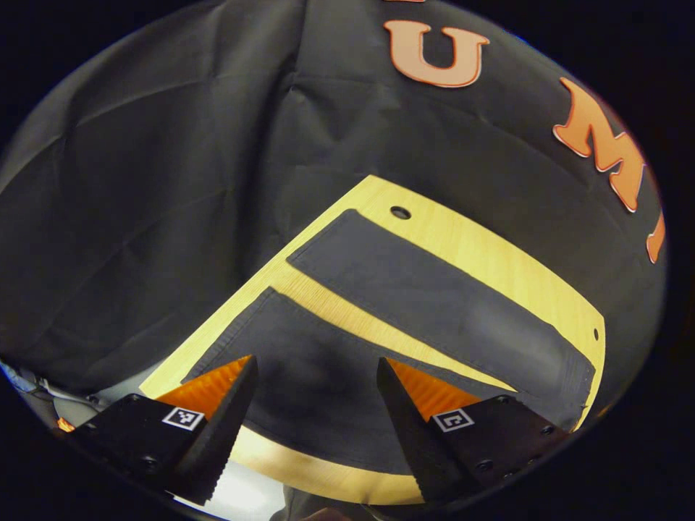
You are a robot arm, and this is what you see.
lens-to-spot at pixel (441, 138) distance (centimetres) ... 53.7
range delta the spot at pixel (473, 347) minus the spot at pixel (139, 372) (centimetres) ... -36.5
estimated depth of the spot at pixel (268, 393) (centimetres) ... 20.5
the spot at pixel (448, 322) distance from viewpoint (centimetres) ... 32.9
